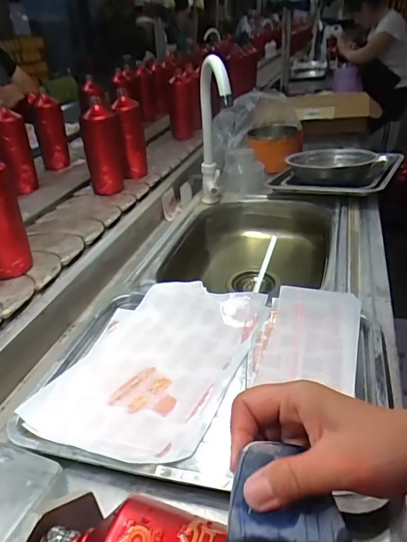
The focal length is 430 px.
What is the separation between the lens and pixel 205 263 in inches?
40.94

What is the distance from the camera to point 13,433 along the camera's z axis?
17.37 inches

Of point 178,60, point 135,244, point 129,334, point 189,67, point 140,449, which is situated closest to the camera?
point 140,449

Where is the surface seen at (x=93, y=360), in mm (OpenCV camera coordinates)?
(-141, 114, 544)

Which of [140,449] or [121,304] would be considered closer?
[140,449]

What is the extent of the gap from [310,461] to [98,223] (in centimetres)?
70.2

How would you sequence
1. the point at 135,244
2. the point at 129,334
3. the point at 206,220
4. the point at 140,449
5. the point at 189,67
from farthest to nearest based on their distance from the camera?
the point at 189,67 > the point at 206,220 > the point at 135,244 > the point at 129,334 > the point at 140,449

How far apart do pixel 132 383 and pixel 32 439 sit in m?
0.120

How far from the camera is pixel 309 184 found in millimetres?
945

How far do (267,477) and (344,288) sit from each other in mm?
442

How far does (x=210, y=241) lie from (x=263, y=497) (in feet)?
2.610

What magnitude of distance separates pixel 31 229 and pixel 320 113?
1014 mm

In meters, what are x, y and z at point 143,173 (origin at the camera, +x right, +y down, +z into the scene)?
(-0.159, -0.258, 1.123)

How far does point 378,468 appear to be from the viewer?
233 mm

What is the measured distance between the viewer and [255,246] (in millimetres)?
917

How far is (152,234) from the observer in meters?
0.938

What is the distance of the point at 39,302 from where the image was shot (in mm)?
624

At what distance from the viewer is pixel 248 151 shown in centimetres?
102.0

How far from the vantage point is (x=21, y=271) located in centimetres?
71.0

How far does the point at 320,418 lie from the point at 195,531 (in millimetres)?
97

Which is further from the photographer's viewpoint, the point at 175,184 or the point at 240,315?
the point at 175,184

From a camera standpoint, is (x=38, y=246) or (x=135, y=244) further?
(x=135, y=244)

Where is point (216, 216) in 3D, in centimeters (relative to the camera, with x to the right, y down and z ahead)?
(3.2, -13.0, 100.8)
